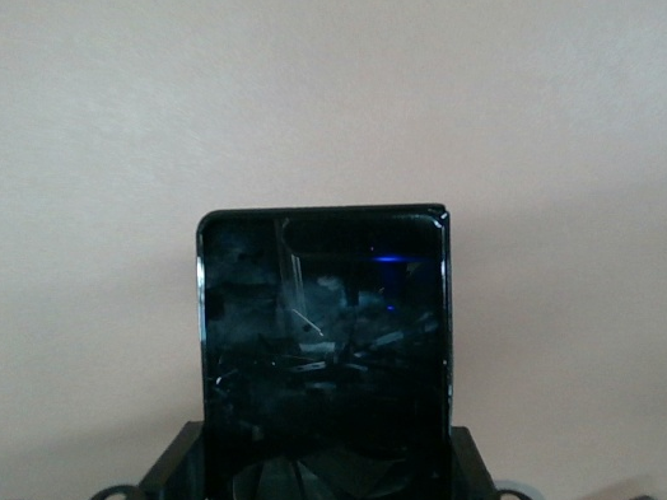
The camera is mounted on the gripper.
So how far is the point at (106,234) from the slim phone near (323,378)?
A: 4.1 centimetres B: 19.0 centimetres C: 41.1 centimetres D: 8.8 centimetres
B
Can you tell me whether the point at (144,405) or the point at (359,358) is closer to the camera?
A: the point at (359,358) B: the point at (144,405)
A
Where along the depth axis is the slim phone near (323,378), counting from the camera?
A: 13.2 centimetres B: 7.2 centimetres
A
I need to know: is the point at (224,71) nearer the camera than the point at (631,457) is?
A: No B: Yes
B
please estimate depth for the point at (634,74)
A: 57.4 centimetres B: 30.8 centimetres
B
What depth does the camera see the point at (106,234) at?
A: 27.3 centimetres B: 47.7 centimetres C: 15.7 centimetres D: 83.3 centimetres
A
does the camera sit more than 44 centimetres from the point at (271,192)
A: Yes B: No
B
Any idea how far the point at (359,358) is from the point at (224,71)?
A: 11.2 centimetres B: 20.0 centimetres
B
